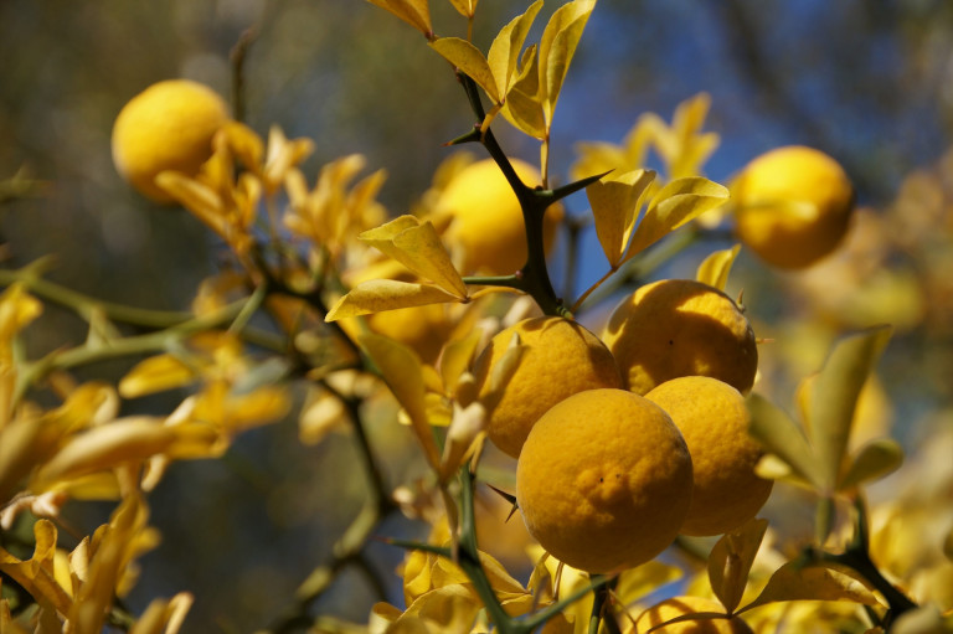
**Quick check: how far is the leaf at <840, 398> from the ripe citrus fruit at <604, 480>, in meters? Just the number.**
0.058

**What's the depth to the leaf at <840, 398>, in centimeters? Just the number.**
29.2

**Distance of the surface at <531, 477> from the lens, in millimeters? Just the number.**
329

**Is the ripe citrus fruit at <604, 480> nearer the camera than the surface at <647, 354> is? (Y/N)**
Y

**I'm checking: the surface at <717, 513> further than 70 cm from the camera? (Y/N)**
N

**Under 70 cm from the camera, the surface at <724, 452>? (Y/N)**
Y

